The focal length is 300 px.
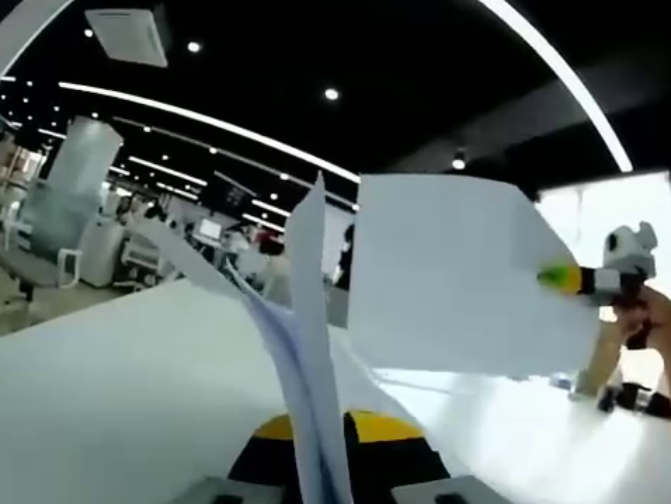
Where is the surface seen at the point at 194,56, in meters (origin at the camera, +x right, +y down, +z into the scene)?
(-1.647, -2.352, 2.659)

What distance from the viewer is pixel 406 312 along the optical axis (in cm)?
28.9

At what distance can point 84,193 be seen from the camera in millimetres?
4441

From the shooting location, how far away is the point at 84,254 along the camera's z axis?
7.881ft

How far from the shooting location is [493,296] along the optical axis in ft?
0.892

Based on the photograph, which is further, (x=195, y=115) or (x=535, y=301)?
(x=195, y=115)

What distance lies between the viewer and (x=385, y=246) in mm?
305

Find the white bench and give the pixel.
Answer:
(66, 412)

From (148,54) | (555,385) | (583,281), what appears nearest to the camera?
(583,281)

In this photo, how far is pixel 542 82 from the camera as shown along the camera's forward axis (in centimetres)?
163.3

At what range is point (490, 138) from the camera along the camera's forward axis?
262.7 centimetres

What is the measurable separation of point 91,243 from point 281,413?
341.2 cm

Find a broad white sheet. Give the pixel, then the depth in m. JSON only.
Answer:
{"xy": [445, 292], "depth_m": 0.283}

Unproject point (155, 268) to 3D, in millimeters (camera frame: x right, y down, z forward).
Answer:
(-2064, 163, 2938)

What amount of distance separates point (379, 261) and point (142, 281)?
360.2 centimetres

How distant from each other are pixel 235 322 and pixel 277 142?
12.839 ft

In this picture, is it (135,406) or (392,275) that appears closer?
(135,406)

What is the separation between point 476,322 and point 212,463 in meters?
0.265

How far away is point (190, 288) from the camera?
0.729 metres
